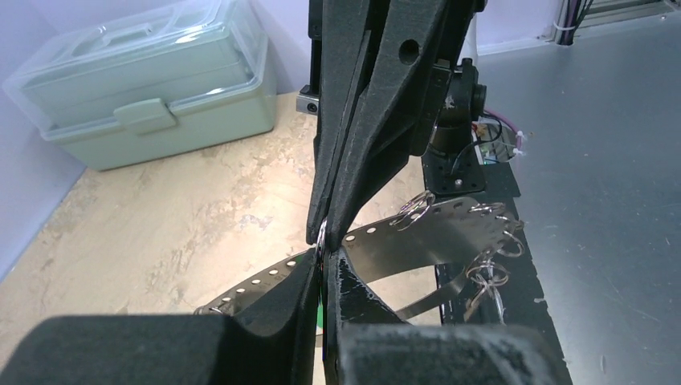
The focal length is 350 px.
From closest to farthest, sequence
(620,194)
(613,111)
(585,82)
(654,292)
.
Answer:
(654,292)
(620,194)
(613,111)
(585,82)

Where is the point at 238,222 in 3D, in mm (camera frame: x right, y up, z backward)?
(-169, -43, -545)

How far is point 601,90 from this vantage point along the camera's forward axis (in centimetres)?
55.5

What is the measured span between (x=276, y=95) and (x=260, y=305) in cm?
72.6

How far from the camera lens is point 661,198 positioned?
16.38 inches

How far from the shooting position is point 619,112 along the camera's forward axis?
51.7 cm

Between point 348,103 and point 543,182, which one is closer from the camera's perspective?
point 348,103

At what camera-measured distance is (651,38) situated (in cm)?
61.3

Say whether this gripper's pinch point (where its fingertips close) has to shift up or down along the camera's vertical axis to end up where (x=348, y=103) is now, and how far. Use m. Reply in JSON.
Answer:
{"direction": "up", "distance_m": 0.059}

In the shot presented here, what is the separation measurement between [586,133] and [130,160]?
811mm

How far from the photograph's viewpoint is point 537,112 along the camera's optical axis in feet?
1.811

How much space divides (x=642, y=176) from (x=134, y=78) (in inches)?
29.94

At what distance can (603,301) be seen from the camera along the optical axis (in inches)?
14.05

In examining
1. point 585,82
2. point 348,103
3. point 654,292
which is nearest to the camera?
point 348,103

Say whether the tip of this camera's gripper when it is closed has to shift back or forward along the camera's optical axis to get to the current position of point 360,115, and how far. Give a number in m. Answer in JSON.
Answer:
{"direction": "back", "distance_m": 0.018}

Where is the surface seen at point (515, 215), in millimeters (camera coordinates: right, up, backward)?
(220, -26, -443)

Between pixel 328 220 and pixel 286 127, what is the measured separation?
0.577 metres

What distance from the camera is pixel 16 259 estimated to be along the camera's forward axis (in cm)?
60.8

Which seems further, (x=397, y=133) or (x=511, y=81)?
(x=511, y=81)

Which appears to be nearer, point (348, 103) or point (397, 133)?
point (348, 103)

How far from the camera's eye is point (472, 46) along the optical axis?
0.433 meters

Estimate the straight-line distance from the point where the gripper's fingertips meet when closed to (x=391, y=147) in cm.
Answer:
6.2

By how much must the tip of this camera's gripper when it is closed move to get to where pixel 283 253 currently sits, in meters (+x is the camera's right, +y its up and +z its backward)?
(-0.080, -0.057, -0.341)

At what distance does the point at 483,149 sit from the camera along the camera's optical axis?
1.720 feet

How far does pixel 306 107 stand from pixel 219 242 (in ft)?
1.291

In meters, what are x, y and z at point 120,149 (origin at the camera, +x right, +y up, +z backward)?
(-0.435, 0.089, -0.659)

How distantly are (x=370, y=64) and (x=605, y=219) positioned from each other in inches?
16.51
